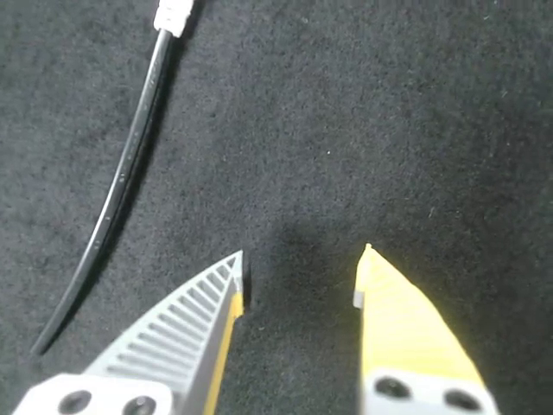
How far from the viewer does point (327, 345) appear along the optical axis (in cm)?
15.3

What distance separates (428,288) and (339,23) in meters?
0.107

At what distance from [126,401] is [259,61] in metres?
0.119

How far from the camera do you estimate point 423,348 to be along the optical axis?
0.281 feet

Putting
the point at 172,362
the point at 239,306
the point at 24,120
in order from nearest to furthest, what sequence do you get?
the point at 172,362 → the point at 239,306 → the point at 24,120

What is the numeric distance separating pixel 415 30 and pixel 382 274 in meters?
0.094

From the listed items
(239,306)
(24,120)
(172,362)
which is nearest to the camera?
(172,362)

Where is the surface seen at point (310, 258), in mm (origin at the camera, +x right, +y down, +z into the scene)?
(17, 21, 152)

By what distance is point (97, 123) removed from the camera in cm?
14.7

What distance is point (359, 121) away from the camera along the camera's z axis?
0.150 metres

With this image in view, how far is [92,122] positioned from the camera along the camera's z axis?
0.482 ft

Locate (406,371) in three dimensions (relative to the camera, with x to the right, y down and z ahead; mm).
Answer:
(28, 34, 78)

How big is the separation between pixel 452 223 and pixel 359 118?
5.4 centimetres

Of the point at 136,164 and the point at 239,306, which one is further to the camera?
the point at 136,164

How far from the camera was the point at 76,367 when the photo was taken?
151 mm

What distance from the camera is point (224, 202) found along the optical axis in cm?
15.0

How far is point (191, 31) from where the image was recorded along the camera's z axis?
0.146 meters

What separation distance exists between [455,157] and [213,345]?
0.375 ft

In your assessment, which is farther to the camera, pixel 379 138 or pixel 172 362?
pixel 379 138

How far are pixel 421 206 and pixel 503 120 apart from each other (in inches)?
1.78

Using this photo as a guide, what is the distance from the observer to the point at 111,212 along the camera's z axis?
14.7 cm

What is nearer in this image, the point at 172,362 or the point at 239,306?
the point at 172,362

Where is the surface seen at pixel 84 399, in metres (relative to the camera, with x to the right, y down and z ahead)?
(-0.033, 0.036, 0.072)
